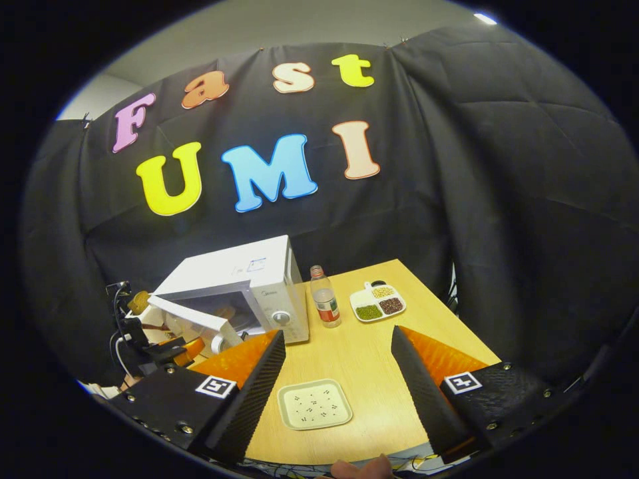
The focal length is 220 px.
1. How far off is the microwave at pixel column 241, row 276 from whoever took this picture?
Around 465 mm
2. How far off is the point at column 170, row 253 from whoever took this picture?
Around 782 mm
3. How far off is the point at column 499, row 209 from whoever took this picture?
Around 519 mm
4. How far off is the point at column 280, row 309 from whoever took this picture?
Around 459 mm
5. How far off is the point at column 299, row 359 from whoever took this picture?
Around 460 mm
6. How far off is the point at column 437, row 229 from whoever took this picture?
Around 836 mm
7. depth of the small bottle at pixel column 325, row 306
Around 523 mm
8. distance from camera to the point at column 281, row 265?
Around 490 mm
